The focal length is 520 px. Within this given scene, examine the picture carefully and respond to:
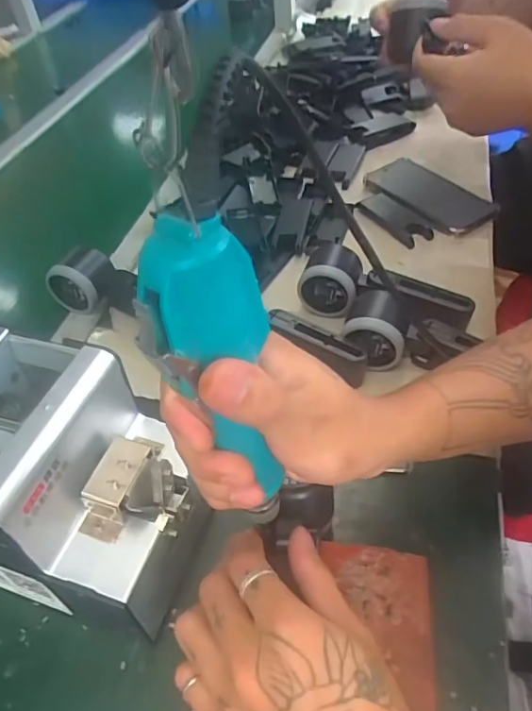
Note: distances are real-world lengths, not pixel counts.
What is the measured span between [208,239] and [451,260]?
485mm

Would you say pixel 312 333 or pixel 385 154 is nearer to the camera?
pixel 312 333

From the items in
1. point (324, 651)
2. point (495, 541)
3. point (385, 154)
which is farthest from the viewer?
point (385, 154)

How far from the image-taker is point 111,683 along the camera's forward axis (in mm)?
329

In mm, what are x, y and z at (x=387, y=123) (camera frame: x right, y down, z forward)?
(184, -353, 812)

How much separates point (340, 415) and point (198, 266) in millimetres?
109

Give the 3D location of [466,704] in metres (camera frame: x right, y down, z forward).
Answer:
(0.119, 0.208, 0.310)

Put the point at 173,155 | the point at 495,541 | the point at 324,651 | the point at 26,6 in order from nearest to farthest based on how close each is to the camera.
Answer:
the point at 173,155 < the point at 324,651 < the point at 495,541 < the point at 26,6

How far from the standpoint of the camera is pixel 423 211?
661mm

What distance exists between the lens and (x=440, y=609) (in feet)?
1.167

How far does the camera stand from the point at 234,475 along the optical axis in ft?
0.808

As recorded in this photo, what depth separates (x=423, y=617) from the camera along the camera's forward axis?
30.9 cm

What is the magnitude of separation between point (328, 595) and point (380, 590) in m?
0.059

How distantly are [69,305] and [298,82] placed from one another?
2.050ft

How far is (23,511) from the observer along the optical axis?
276 millimetres

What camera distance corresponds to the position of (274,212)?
26.82 inches

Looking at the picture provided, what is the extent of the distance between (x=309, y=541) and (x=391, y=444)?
78 mm

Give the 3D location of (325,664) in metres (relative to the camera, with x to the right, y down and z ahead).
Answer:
(0.027, 0.139, 0.232)

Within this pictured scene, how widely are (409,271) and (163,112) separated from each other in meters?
0.472

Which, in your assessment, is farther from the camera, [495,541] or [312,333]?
[312,333]

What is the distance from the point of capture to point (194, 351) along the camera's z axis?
203 mm

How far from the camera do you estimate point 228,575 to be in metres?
0.276

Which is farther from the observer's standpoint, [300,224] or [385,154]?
[385,154]
